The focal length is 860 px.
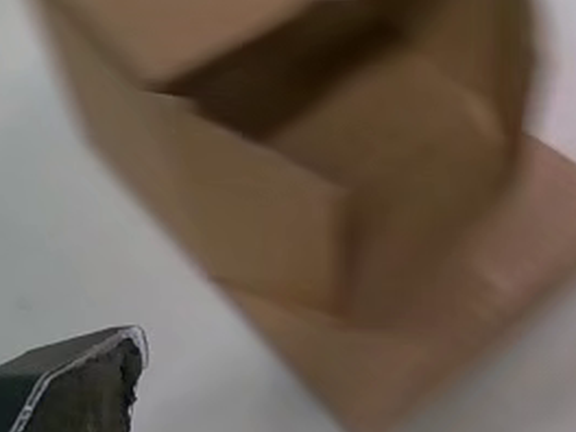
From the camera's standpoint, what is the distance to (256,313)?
0.687 feet

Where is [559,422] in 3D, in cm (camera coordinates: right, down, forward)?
(5.8, 4.4, 17.5)

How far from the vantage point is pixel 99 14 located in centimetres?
19.3

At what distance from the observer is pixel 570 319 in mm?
189

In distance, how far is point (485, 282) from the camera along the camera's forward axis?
0.659 feet

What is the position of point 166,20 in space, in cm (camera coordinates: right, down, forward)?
(-2.5, -4.0, 18.7)

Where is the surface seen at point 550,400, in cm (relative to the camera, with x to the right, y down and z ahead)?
(5.7, 4.0, 17.8)

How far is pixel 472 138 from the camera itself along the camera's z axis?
22.8 cm

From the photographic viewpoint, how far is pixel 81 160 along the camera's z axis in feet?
0.82

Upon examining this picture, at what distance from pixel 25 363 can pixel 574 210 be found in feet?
0.51

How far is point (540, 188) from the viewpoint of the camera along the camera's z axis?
21.3 centimetres

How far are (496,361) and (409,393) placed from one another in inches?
0.83

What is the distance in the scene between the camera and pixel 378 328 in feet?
0.66

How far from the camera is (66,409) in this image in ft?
0.26
